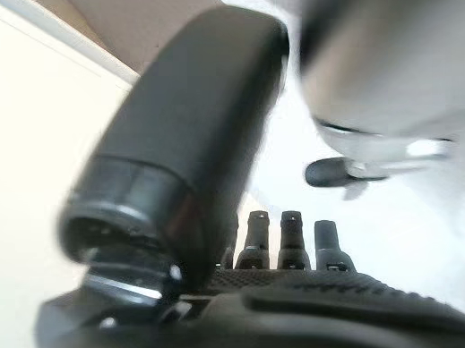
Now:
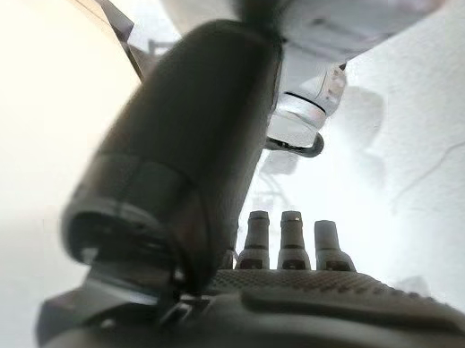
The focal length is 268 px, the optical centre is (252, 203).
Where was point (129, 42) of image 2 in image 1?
hidden
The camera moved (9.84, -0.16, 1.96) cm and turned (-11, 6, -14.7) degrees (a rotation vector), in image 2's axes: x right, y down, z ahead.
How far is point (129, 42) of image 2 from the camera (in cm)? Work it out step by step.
In image 1: hidden, so can't triangulate
Estimated depth ≈ 70.6 cm
